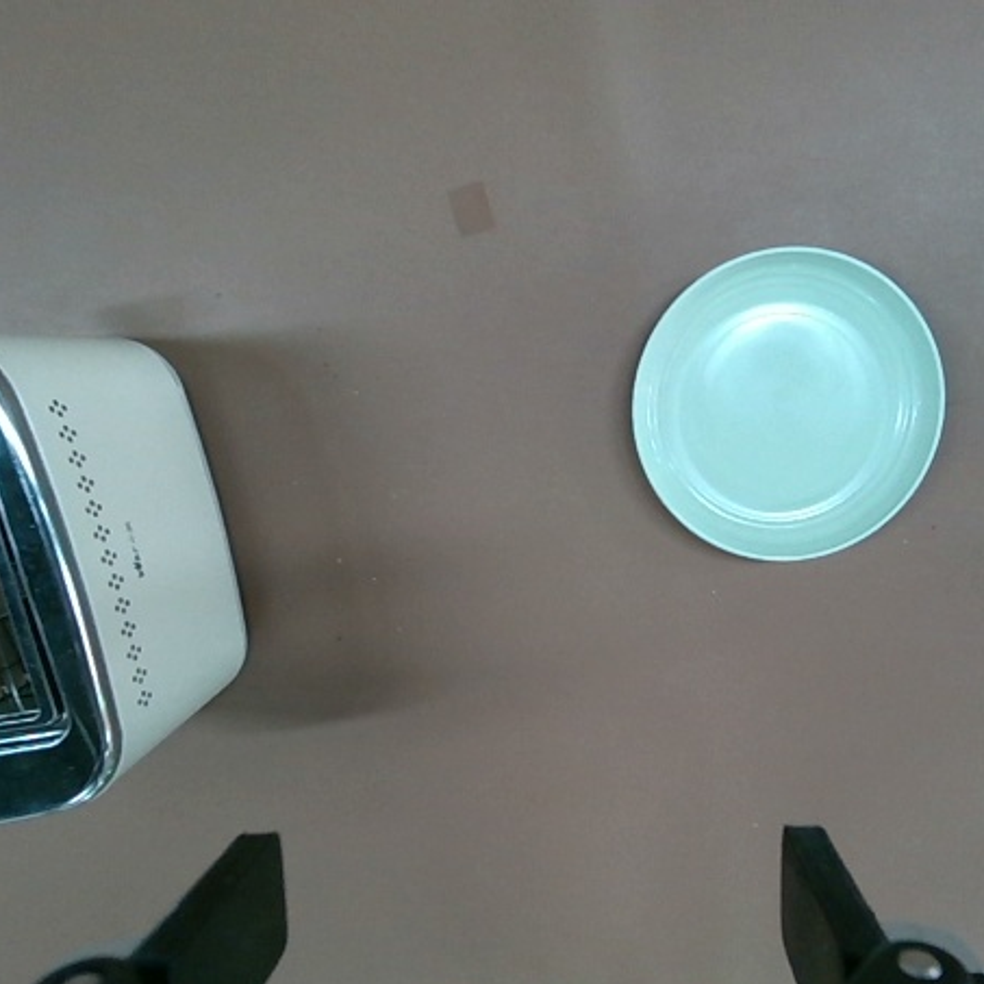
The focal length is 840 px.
Is the gripper to the left of the plate at (789, 392) in the image? Format: JSON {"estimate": true}
Is the toaster to your left, gripper-wise? Format: JSON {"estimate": true}
Am I supposed to move up or down in my camera frame to point at the plate at (789, 392)? Format: JSON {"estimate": "up"}
how far forward along the gripper's pointing direction is the plate at (789, 392) relative to the finger tips
(in cm) Format: JSON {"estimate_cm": 39.7}
